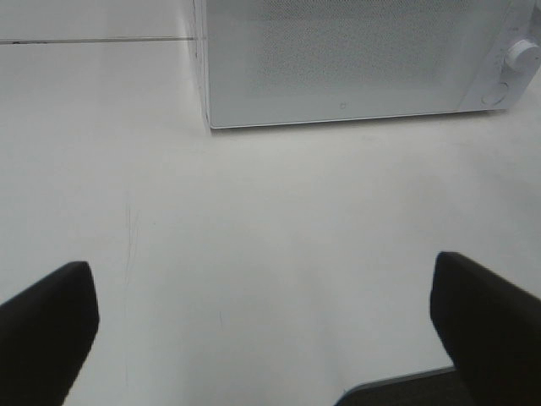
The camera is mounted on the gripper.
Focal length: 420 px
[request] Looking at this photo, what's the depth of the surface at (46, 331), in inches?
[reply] 3.8 in
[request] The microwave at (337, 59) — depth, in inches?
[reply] 19.3 in
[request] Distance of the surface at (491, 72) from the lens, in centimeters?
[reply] 55.0 cm
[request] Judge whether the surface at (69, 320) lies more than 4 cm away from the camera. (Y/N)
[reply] Y
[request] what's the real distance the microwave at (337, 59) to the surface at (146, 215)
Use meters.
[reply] 0.281 m
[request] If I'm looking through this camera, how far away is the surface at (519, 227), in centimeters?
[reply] 47.3 cm
